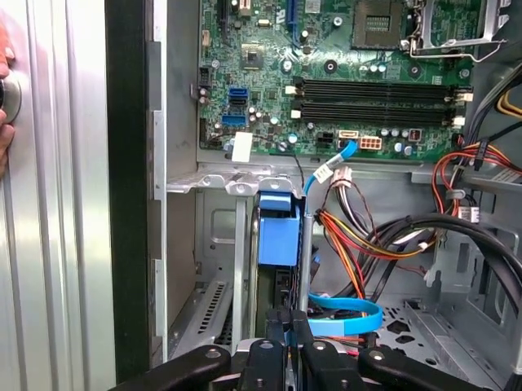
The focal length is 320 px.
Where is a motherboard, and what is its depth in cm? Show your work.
Pixel: (311, 76)
Opposite edges: (199, 72), (469, 82)
Size in the image = sqrt((469 - 199)^2 + (82 - 72)^2) = 270 px
Real size: about 24.2 cm
Distance = focal length * real size / size in the image = 320 * 24.2 / 270 = 28.7 cm
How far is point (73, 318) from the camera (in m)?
0.366
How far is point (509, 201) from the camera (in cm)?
23.1
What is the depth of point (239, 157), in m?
0.245
